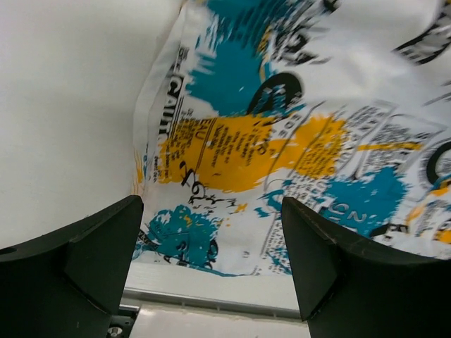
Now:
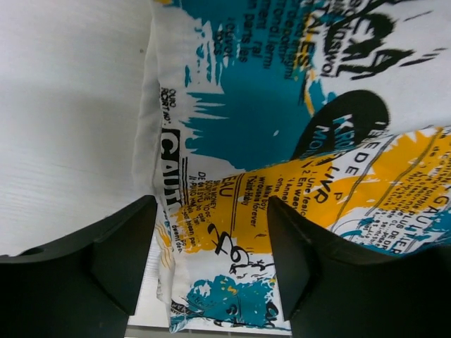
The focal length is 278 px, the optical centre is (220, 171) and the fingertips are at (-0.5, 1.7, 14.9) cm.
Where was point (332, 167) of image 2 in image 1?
[271, 129]
